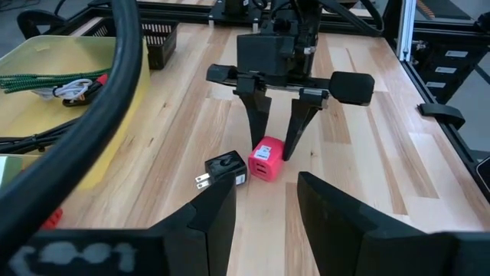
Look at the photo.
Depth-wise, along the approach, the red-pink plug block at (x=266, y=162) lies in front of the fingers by 153 millimeters.
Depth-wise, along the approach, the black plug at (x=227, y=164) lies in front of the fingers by 149 millimeters.
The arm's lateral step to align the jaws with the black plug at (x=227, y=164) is 32 millimeters to the left.
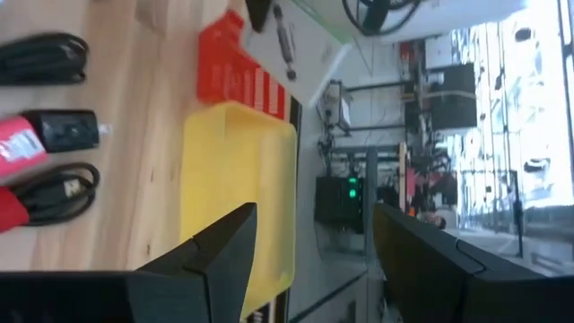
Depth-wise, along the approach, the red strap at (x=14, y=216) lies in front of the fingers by 67 millimeters.
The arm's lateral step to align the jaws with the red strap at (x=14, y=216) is 189 millimeters to the left.
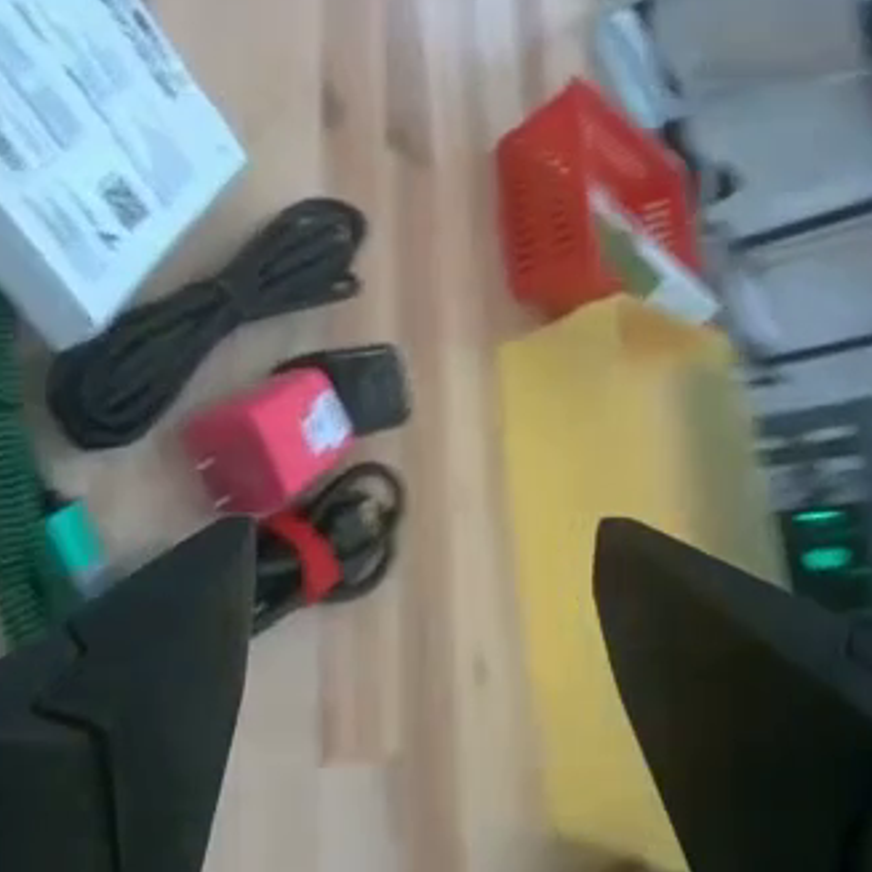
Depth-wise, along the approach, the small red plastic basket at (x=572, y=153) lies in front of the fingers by 351 millimeters.
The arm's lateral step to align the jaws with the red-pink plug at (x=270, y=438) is 34 millimeters to the left.
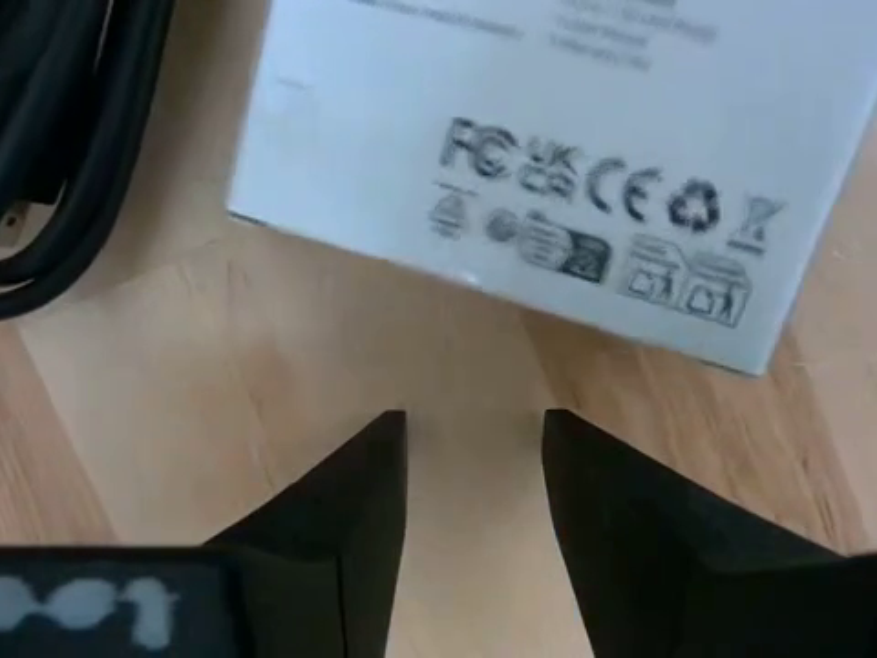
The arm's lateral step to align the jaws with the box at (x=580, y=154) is 8 millimeters to the right.
